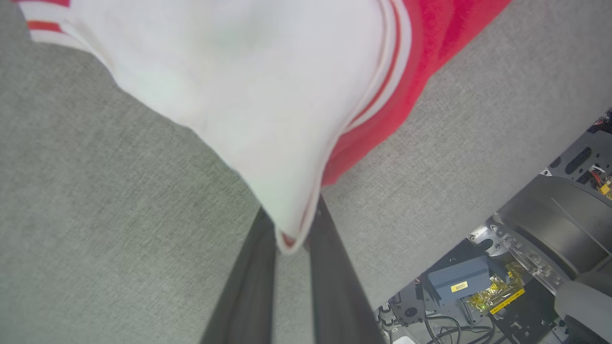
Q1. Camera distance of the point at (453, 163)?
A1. 5.5 inches

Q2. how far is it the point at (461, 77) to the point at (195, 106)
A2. 5.2 inches

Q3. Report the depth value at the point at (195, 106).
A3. 4.0 inches

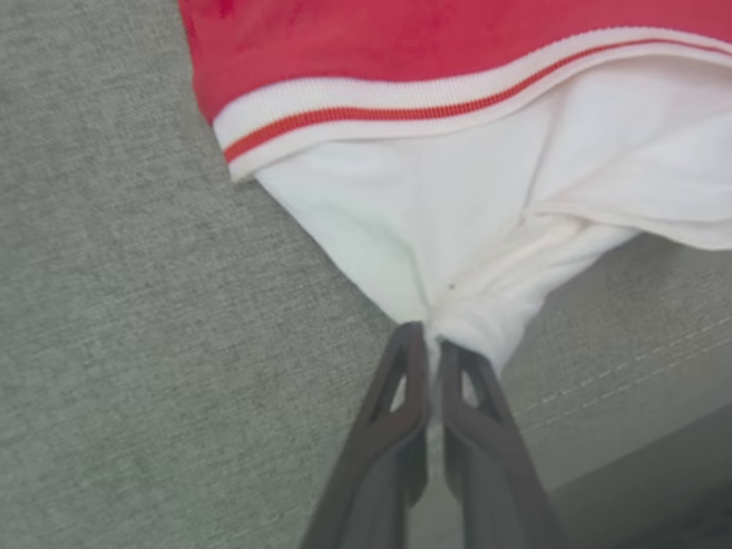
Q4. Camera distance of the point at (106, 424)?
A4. 5.7 inches

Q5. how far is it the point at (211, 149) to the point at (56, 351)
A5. 2.5 inches

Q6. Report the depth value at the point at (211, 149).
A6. 6.0 inches

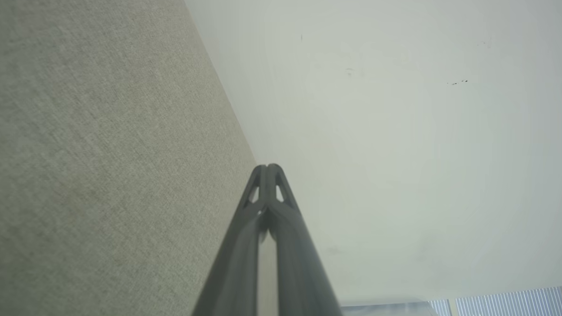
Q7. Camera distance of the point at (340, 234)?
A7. 35.7 inches

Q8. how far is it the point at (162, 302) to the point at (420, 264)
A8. 43.6 inches

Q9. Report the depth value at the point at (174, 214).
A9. 8.1 inches

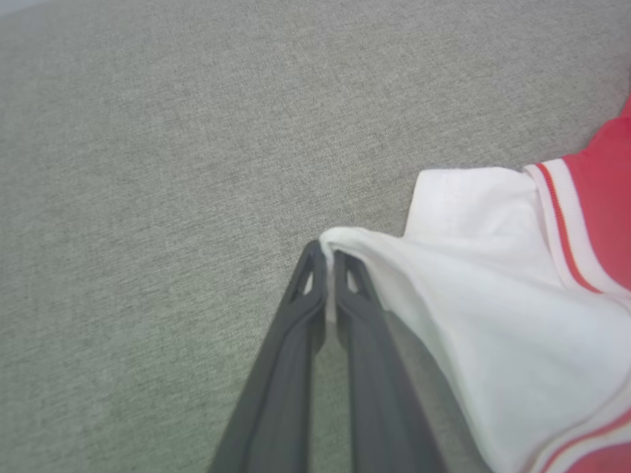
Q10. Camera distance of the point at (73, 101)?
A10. 8.1 inches

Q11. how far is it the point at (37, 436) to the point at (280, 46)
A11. 8.7 inches

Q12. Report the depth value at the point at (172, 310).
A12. 5.6 inches

